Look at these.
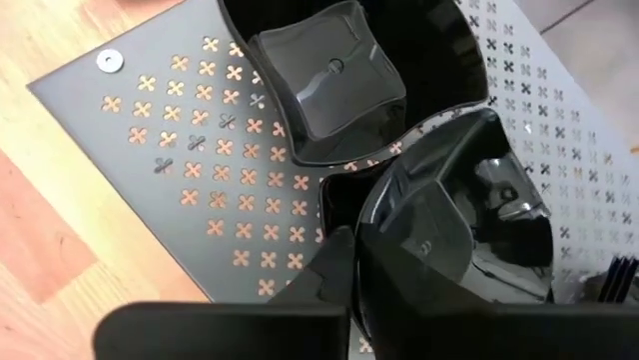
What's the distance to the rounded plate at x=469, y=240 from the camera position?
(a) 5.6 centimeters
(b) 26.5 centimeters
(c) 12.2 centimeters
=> (c)
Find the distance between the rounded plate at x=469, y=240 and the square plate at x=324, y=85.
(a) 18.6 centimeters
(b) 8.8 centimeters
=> (b)
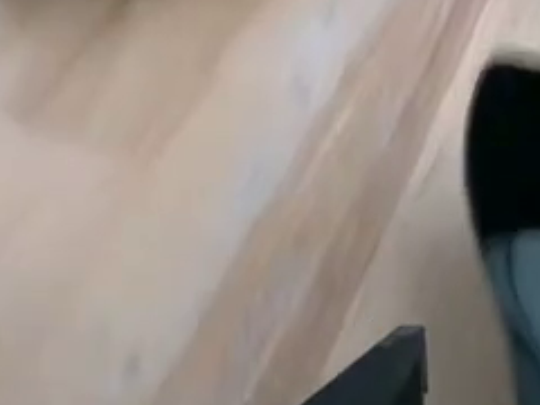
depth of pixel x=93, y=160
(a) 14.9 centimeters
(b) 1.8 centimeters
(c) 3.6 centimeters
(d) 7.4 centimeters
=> (a)
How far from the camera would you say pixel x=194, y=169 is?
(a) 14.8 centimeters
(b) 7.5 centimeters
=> (a)
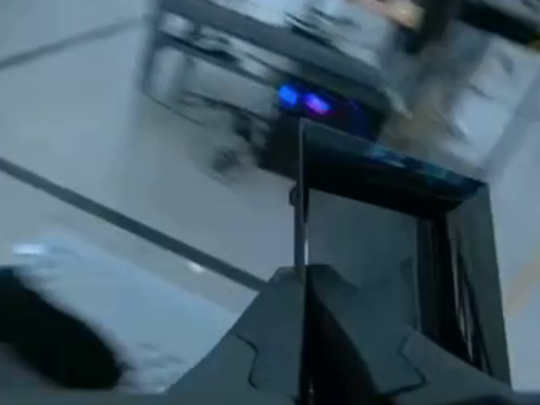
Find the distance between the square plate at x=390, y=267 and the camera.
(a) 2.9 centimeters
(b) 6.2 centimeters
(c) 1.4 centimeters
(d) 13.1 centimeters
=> (d)
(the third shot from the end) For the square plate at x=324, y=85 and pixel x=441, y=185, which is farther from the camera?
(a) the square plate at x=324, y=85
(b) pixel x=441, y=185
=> (a)
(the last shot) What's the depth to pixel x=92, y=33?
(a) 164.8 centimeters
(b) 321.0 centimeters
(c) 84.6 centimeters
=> (b)
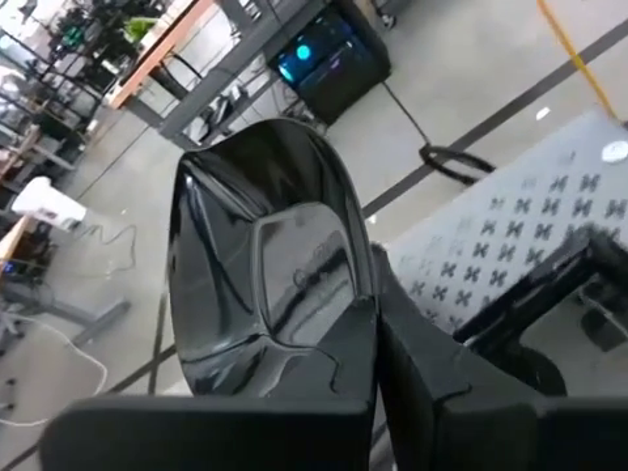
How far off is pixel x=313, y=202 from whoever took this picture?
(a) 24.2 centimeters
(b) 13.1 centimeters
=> (b)
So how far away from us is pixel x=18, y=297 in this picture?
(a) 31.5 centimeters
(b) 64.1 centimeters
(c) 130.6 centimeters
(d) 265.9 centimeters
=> (d)
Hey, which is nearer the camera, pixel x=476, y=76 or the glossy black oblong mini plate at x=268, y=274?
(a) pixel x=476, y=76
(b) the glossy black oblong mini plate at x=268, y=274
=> (b)
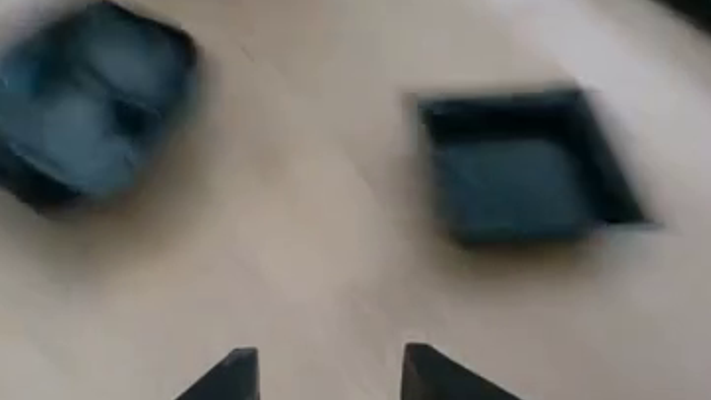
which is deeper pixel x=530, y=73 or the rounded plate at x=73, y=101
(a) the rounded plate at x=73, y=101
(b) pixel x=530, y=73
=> (b)
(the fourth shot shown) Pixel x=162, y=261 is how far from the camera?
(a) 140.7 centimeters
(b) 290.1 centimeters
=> (b)
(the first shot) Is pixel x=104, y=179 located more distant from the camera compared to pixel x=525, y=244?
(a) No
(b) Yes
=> (b)
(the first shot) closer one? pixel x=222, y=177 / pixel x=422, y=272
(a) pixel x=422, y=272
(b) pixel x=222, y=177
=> (a)
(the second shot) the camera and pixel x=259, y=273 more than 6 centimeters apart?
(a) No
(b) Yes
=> (b)
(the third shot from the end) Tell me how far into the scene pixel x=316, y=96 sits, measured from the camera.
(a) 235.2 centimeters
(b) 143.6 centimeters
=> (a)
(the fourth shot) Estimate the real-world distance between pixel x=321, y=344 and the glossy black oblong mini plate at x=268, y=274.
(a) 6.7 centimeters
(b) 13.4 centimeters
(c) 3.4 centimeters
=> (a)
